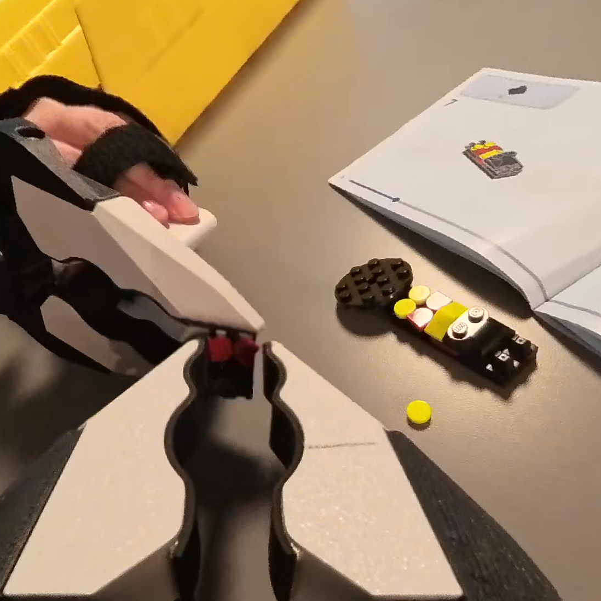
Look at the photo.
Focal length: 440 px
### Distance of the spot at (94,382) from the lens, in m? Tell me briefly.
Roughly 0.217 metres.

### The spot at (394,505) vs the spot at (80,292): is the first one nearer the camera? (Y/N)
Y

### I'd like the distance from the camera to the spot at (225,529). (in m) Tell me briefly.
Around 0.148 metres.

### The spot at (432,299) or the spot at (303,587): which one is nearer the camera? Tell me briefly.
The spot at (303,587) is closest.

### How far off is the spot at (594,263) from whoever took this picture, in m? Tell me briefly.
That's 0.177 metres.

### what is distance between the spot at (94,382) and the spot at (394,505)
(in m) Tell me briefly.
Somewhere around 0.190 metres.

